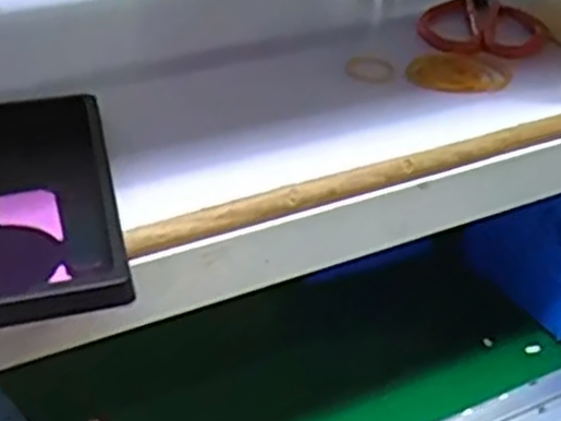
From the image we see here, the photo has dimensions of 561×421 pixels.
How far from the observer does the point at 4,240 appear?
0.384 m

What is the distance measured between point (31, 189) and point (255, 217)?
0.347ft

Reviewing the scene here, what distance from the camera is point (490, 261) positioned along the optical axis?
65.5 centimetres

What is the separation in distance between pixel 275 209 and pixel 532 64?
8.29 inches

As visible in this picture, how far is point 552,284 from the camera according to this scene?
2.097 ft

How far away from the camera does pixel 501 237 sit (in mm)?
637

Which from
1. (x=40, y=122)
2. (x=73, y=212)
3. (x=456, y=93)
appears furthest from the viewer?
(x=456, y=93)

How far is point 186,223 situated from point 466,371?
336 millimetres

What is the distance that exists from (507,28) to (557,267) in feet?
0.616

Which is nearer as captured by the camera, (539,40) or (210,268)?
(210,268)

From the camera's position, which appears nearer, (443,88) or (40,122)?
(40,122)

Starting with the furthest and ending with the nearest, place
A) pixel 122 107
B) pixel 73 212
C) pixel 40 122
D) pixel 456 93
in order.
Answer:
pixel 122 107 > pixel 456 93 > pixel 40 122 > pixel 73 212

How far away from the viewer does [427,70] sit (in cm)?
51.1

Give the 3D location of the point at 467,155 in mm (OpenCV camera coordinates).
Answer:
(101, -30, 455)

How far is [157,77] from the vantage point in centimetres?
59.3

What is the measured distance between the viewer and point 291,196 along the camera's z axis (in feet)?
1.366

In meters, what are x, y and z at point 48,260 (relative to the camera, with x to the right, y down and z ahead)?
(-0.098, 0.021, 0.372)

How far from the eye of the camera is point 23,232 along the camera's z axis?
38.8cm

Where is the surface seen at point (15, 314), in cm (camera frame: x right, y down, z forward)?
(-10.1, 4.0, 33.7)

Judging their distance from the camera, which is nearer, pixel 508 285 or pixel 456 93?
pixel 456 93

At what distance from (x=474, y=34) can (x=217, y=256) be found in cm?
24.8

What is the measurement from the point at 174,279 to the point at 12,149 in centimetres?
10.6

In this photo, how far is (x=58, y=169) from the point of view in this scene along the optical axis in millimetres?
419
